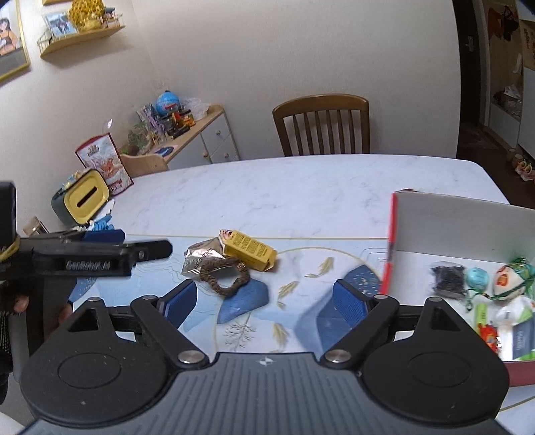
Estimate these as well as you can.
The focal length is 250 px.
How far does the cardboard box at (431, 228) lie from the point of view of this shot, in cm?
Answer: Around 30 cm.
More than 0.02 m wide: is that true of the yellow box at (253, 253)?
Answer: Yes.
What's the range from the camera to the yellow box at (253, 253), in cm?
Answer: 38 cm from the camera.
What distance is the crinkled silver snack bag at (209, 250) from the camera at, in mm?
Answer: I'd say 397 mm.
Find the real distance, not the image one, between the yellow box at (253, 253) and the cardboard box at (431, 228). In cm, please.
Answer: About 27 cm apart.
